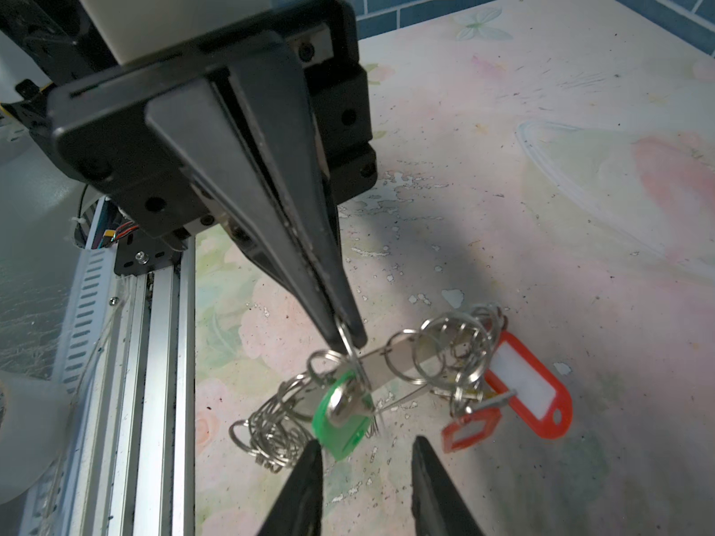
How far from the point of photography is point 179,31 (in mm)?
88

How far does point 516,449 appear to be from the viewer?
216 millimetres

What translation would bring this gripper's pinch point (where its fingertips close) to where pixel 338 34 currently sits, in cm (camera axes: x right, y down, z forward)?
(-0.6, -12.1, 0.3)

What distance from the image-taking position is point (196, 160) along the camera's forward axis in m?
0.07

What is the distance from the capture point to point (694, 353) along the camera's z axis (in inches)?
9.19

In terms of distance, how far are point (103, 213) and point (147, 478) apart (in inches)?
12.46

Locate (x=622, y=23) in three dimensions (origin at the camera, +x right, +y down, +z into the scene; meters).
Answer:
(0.405, -0.350, 0.470)

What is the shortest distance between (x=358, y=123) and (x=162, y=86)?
2.43 inches

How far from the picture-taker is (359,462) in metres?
0.22

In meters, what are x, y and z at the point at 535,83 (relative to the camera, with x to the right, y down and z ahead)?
(0.246, -0.238, 0.423)

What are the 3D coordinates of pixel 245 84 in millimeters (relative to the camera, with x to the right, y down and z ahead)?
(-29, -44, 80)

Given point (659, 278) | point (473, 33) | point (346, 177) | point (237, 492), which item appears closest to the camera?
point (346, 177)

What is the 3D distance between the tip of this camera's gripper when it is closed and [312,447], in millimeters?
16

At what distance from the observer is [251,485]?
22.6 centimetres

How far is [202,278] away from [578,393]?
0.36 meters

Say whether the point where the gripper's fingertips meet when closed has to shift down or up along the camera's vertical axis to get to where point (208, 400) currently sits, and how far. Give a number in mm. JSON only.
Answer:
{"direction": "down", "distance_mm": 56}

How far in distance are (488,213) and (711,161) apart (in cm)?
24.8

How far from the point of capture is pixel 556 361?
0.24m

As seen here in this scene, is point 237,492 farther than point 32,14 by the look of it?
Yes

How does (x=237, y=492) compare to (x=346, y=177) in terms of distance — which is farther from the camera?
(x=237, y=492)

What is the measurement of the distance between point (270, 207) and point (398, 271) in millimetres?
238

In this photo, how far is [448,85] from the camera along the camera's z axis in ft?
1.46

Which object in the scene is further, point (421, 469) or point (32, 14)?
point (32, 14)

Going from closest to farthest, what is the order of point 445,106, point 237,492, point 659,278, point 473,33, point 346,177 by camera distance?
point 346,177 → point 237,492 → point 659,278 → point 445,106 → point 473,33

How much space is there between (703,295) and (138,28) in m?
0.40

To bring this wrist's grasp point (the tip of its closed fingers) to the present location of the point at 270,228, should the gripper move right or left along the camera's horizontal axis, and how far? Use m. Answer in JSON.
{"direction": "left", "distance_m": 0.021}

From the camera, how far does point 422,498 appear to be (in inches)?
2.78
